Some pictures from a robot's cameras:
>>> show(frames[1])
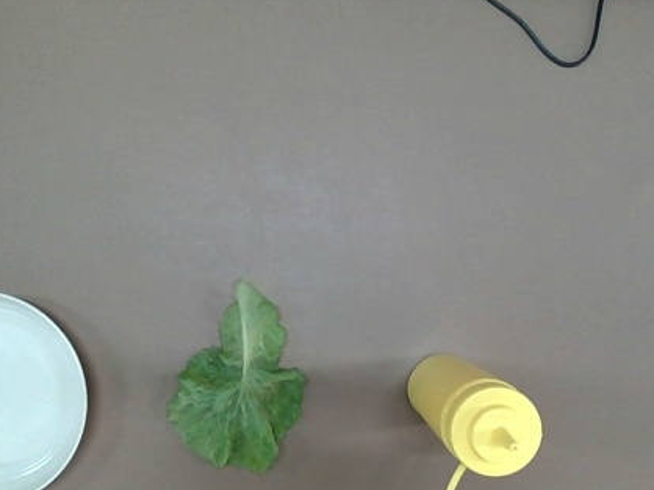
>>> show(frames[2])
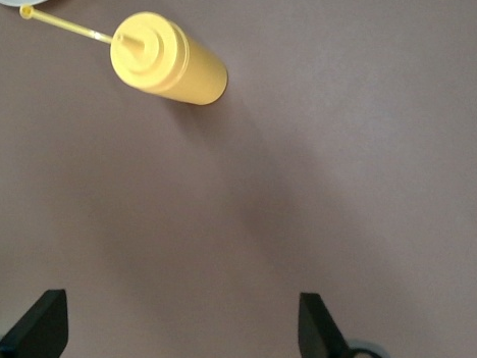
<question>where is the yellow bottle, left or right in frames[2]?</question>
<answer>left</answer>
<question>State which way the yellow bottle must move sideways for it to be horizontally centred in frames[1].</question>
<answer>left</answer>
